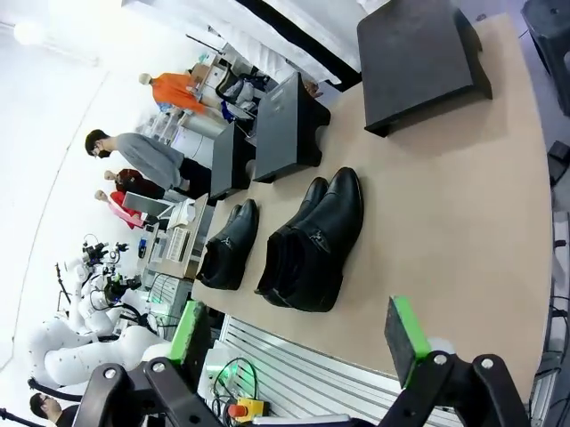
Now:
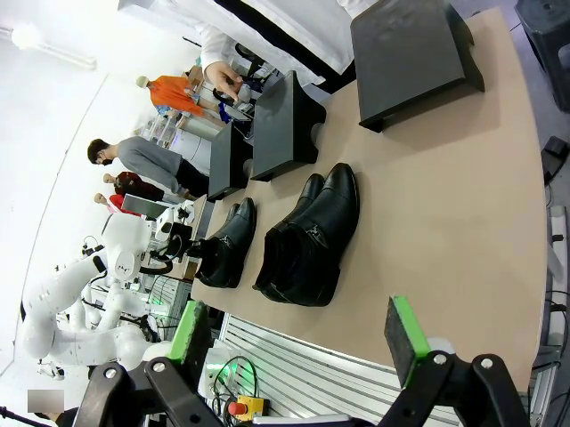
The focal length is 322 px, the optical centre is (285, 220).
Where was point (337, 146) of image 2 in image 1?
[342, 149]
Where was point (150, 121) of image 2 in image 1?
[152, 118]
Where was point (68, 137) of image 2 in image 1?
[69, 134]
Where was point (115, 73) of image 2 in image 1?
[117, 70]
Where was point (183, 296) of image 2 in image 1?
[183, 295]
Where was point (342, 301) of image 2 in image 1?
[344, 307]
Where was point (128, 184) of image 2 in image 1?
[129, 181]
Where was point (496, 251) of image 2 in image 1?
[501, 261]
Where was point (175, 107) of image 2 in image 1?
[178, 104]
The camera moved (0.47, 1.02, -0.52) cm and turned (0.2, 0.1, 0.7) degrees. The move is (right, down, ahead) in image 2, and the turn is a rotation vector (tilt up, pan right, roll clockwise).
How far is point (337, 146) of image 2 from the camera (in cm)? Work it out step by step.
Match in image 1: (342, 149)
Lens distortion: small
With the camera's turn undone = (342, 149) rotated by (-0.2, -0.1, -0.7) degrees = (341, 150)
Shift in x = 341 − 337 = 4 px, too small to triangulate
Estimated depth ≈ 69.2 cm
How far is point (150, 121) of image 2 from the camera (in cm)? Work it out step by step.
Match in image 1: (152, 118)
Lens distortion: too large to triangulate
Estimated depth ≈ 523.9 cm
